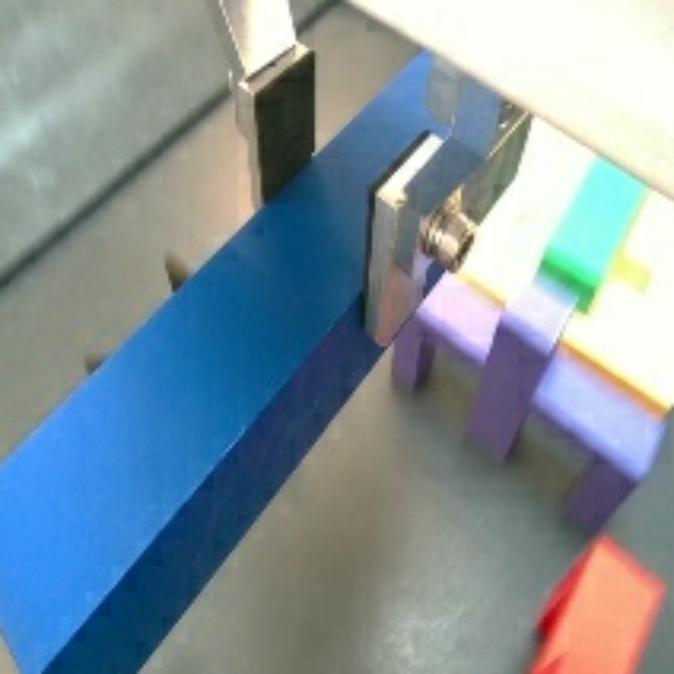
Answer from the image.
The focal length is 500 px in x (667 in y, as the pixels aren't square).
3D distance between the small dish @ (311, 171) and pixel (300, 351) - Not in this picture.
long dark blue bar (x, y) - (211, 481)
Euclidean pixel (459, 542)–pixel (246, 402) - 24 centimetres.
pixel (103, 322) depth value - 40 centimetres.
